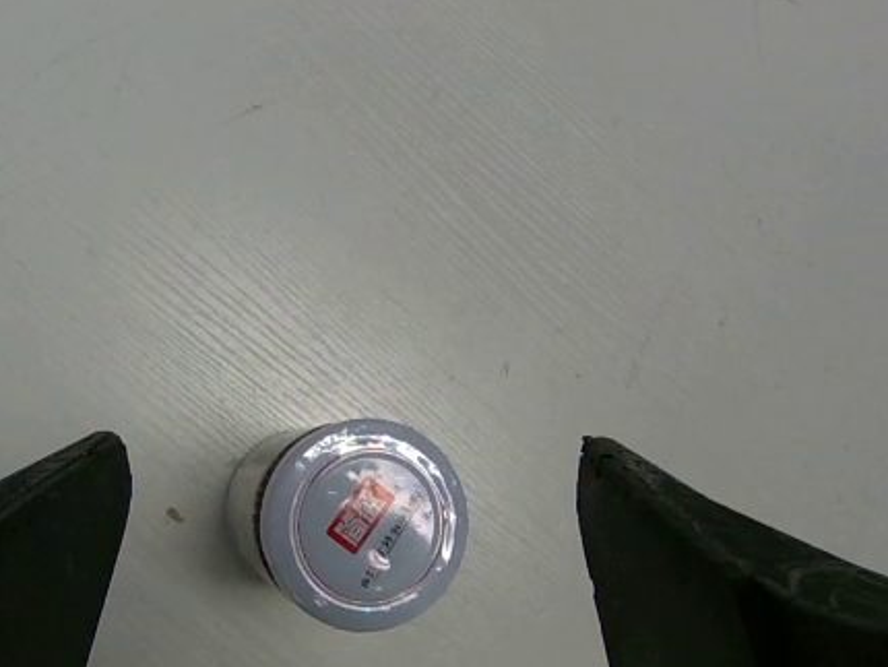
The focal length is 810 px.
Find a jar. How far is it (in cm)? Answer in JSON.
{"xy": [362, 523], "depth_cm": 23.2}
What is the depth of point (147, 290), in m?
0.315
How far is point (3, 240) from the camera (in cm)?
30.2
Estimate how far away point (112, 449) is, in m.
0.143
